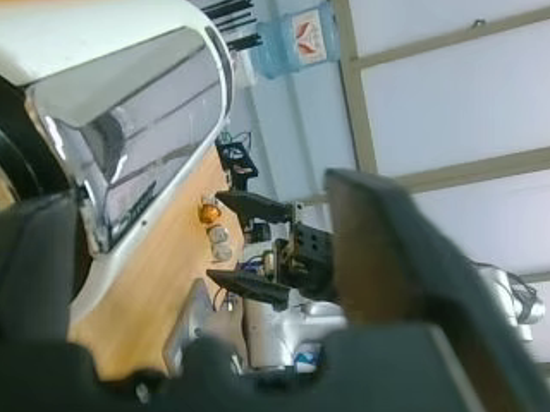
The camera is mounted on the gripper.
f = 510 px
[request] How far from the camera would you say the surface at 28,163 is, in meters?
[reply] Around 0.129 meters.
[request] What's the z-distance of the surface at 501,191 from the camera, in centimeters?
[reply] Around 273.7 centimeters.
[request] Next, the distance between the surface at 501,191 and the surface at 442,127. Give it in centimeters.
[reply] Around 44.3 centimeters.
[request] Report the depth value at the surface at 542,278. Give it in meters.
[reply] Around 2.889 meters.
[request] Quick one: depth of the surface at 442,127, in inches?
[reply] Around 103.7 inches.
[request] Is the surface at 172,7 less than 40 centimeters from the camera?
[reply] Yep.
